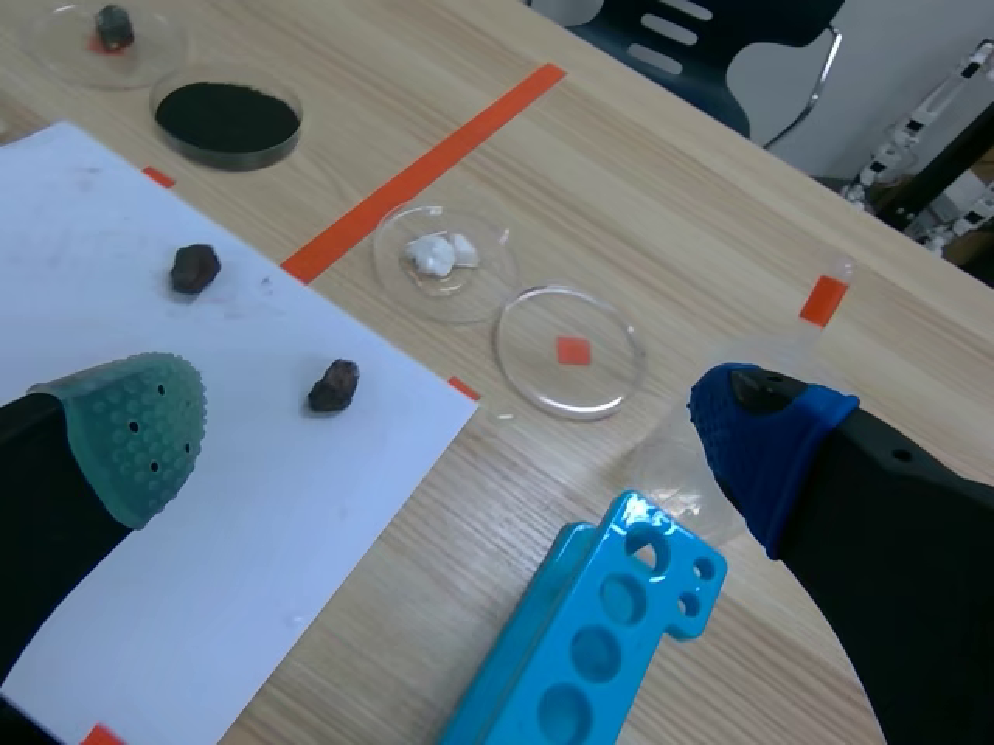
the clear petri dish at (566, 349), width 9.2 centimeters
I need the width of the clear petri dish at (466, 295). 9.0 centimeters
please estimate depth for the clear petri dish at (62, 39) 38.6 centimeters
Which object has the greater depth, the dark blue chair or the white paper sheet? the dark blue chair
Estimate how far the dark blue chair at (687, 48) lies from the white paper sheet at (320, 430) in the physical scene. 114.4 centimeters
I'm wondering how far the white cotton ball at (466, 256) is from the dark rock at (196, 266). 14.9 centimeters
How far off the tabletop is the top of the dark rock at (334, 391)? 2.0 centimeters
